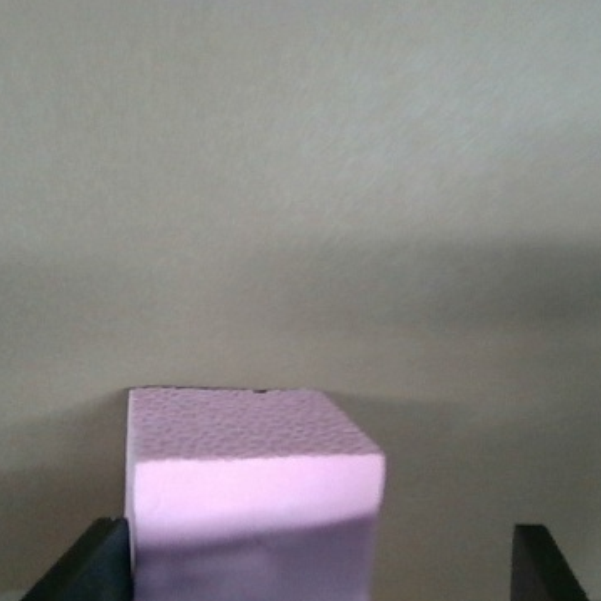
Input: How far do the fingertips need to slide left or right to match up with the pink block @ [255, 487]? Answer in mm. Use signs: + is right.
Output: -14
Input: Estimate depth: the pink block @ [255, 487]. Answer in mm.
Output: 148
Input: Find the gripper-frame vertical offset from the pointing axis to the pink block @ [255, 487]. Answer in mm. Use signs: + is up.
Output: +23
